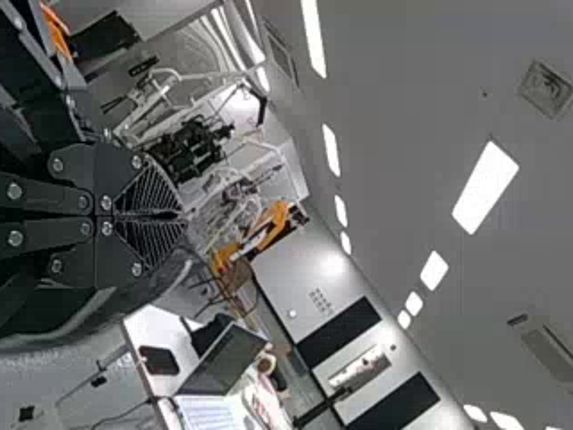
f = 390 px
> Need to know the nearer one: point [353, 178] or point [459, 189].
1: point [353, 178]
2: point [459, 189]
2
> Camera distance of point [539, 341]?
1: 5.28 m
2: 3.51 m
2
> Identify the one closer to the camera: point [312, 303] or point [446, 309].
1: point [312, 303]
2: point [446, 309]
2
> what's the gap in depth from point [507, 339] to point [387, 194]
1: 0.41 m
2: 0.76 m
2
> Estimate the true distance between point [353, 178] and point [446, 309].
1: 1.51 m
2: 2.29 m
3: 3.48 m
2
> how far point [387, 194] from point [507, 339]
1: 2.15 m
2: 3.84 m
1
